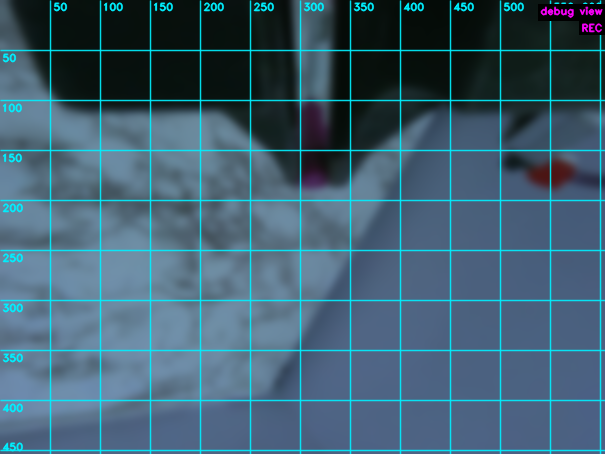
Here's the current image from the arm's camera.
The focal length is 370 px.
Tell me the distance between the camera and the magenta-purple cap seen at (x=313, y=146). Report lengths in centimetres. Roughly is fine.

Close to 15 centimetres.

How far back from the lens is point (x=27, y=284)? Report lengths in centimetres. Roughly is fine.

Close to 38 centimetres.

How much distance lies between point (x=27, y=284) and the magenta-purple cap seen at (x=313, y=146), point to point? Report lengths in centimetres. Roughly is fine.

Roughly 38 centimetres in a straight line.

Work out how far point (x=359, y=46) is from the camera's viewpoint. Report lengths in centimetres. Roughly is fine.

Close to 7 centimetres.

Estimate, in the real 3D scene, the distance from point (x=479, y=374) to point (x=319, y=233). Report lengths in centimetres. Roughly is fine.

About 33 centimetres, straight-line.

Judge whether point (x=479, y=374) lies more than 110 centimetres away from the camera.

Nope

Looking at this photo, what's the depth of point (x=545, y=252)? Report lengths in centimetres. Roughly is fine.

Roughly 53 centimetres from the viewpoint.

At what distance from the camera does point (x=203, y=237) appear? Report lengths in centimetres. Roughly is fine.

About 49 centimetres from the camera.

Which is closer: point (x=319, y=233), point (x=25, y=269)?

Point (x=25, y=269) is closest.

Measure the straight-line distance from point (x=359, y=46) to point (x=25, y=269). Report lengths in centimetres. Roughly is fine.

42 centimetres or so.

